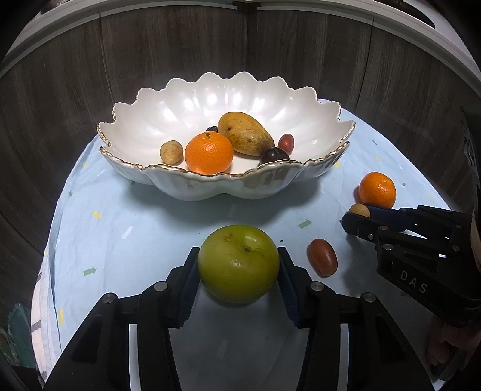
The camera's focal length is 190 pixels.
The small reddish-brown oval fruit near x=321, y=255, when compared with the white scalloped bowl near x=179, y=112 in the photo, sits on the right.
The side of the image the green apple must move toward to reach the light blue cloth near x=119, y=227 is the left.
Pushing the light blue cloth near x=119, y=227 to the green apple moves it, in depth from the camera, closer
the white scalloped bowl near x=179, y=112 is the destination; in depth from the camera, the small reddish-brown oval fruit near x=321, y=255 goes farther
